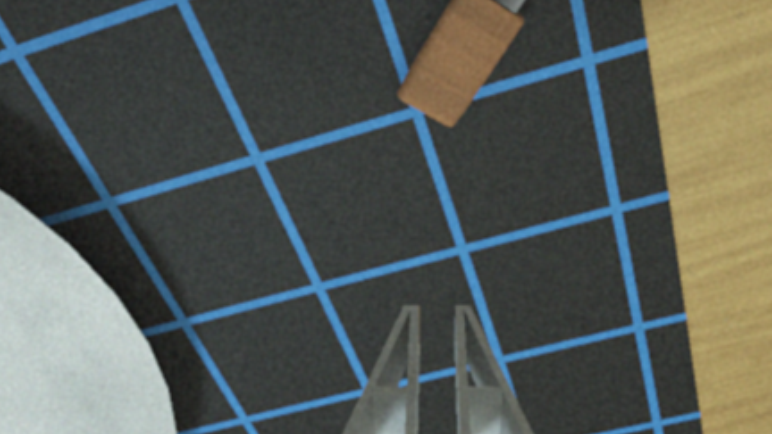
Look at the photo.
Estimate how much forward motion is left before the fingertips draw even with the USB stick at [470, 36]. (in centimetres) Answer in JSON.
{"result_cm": 7.0}
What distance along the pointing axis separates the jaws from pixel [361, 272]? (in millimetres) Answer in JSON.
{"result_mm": 76}
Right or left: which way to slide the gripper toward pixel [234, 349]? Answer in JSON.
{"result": "left"}
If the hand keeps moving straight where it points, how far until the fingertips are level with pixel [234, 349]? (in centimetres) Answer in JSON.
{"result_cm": 7.5}
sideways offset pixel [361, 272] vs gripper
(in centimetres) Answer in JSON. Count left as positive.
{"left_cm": 2.3}
